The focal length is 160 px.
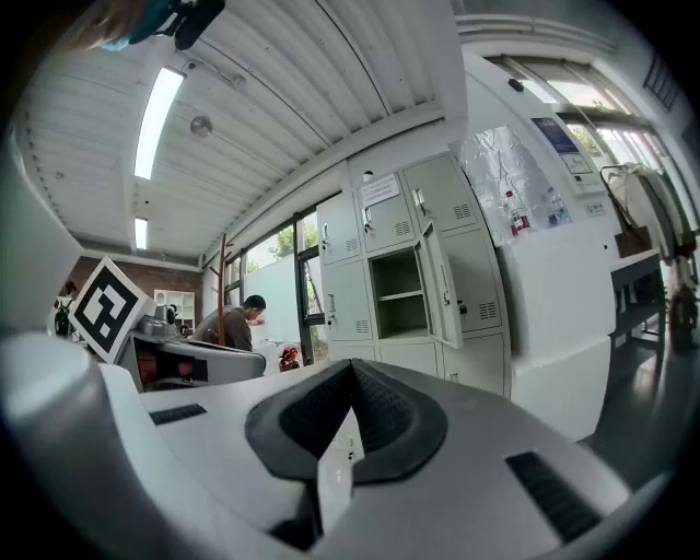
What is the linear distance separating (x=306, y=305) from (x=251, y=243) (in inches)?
83.99

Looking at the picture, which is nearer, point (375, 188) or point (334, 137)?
point (375, 188)

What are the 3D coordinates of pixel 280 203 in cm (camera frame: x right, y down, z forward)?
(-100.2, -105.9, 212.7)

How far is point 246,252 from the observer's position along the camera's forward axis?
3.227 metres

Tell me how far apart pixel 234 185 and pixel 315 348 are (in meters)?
2.489

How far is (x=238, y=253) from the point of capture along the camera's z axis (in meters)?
3.363

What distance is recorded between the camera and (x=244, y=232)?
2669 mm

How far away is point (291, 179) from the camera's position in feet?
6.211

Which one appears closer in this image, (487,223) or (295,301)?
(487,223)

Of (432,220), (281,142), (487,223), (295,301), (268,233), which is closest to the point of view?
(432,220)

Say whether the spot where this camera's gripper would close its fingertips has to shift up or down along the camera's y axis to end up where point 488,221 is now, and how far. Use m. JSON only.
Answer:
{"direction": "up", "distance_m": 0.304}

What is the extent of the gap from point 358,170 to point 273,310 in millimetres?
2220

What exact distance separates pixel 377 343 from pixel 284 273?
196.6cm

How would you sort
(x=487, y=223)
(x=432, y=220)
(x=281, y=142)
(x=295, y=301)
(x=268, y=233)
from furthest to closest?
(x=268, y=233) > (x=295, y=301) > (x=281, y=142) > (x=487, y=223) > (x=432, y=220)

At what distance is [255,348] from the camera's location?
58.08 inches

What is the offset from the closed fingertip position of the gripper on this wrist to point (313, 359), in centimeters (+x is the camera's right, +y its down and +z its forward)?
(-46.4, 96.0, 180.9)

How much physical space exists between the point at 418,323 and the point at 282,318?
190.6cm

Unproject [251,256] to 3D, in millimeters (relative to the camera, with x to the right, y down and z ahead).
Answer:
(-2081, -456, 3116)

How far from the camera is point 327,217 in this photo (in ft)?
3.408

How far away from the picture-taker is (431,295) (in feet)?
2.112

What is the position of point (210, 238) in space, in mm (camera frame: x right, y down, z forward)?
(-3200, -899, 3041)

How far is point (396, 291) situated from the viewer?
1165mm

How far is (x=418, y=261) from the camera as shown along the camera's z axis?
722mm

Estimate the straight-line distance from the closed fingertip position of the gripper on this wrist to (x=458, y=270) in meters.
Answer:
0.706

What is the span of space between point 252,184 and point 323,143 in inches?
45.81

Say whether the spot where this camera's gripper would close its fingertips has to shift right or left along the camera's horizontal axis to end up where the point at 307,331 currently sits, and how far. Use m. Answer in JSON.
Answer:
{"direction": "left", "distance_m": 0.530}

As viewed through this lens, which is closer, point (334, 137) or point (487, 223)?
point (487, 223)
